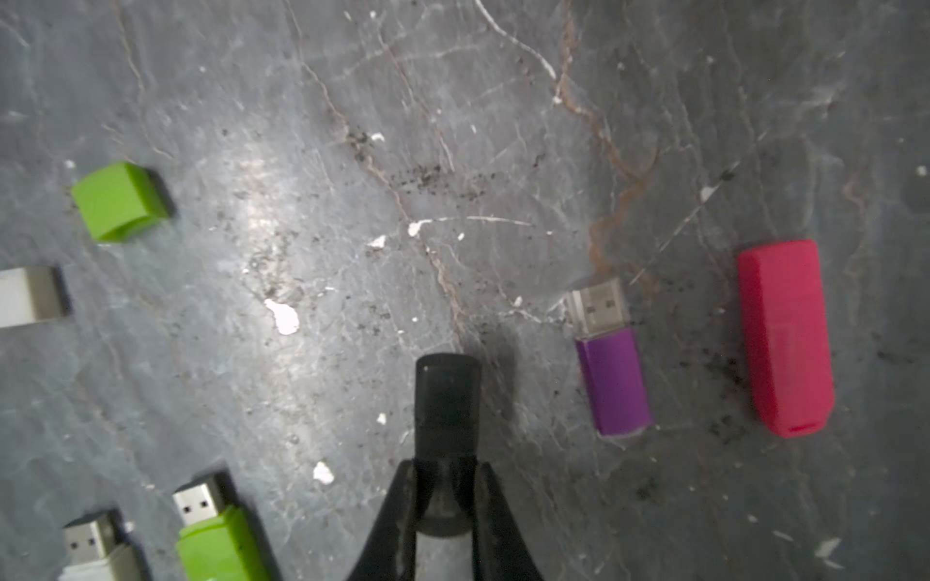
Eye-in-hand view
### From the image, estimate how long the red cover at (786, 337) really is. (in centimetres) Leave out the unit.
6.0

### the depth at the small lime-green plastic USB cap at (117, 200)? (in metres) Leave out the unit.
0.096

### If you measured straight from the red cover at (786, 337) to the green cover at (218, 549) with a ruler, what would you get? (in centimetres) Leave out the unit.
19.3

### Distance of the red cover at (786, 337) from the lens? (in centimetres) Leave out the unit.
10.1

